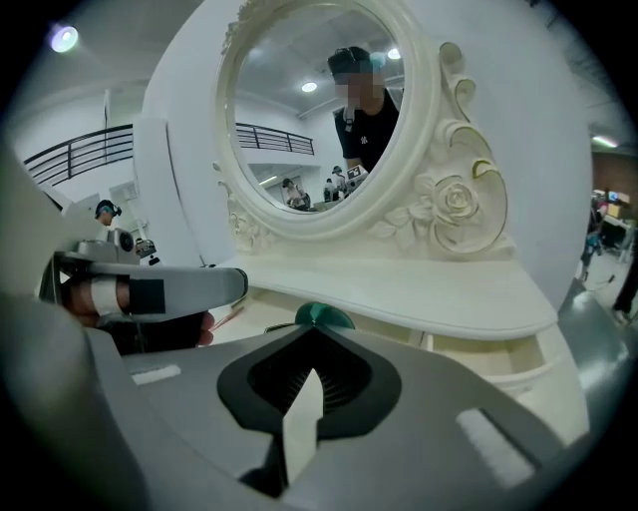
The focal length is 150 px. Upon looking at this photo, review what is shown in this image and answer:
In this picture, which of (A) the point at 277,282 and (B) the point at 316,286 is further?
(A) the point at 277,282

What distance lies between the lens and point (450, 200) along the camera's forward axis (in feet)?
0.499

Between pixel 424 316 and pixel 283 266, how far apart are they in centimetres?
28.4

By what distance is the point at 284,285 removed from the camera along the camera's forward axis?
0.256m

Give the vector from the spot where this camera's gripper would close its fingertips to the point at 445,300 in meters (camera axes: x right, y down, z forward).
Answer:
(0.155, 0.003, 0.031)

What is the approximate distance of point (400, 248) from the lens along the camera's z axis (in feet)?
0.770

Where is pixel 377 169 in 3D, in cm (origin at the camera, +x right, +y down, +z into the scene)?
(8.8, -11.9, 19.3)

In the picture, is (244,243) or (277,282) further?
(244,243)

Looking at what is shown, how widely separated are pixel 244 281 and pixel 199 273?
0.107ft

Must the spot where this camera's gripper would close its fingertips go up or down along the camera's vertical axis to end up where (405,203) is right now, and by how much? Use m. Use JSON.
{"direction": "up", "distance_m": 0.127}

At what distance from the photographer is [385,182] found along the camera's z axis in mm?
193

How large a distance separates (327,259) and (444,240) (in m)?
0.218

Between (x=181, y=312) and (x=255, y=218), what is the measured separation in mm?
339

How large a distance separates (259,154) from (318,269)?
4843 millimetres

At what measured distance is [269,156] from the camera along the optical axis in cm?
402.1

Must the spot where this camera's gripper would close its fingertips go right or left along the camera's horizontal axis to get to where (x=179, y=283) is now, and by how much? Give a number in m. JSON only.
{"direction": "left", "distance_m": 0.073}

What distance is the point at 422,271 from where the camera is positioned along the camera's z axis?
0.656 ft

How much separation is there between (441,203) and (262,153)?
16.351 feet

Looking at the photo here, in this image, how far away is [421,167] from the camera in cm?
16.6

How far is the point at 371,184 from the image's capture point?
0.669ft

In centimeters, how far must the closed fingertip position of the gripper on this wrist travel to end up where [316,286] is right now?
12.6

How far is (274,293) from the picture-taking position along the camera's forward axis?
0.400 m

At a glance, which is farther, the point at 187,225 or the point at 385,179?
the point at 187,225

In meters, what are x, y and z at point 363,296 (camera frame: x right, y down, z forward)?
(0.061, 0.058, 0.186)

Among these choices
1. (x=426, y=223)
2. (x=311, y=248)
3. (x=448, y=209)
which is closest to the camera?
(x=448, y=209)

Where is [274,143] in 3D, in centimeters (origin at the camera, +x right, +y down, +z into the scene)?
(-130.9, -342.2, 406.1)

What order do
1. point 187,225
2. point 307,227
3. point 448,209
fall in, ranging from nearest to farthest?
point 448,209 < point 307,227 < point 187,225
